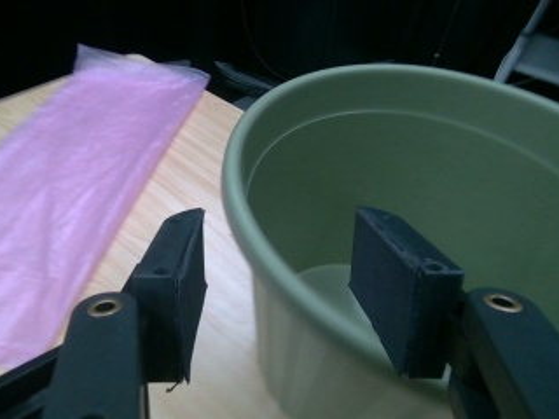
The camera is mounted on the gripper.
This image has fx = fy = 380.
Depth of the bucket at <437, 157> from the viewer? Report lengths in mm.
281 millimetres.
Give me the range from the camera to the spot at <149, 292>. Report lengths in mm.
70 millimetres.
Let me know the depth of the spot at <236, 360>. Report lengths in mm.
309 millimetres.
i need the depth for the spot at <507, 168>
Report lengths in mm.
262 millimetres.
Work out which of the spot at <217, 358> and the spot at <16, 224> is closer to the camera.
The spot at <217, 358>.
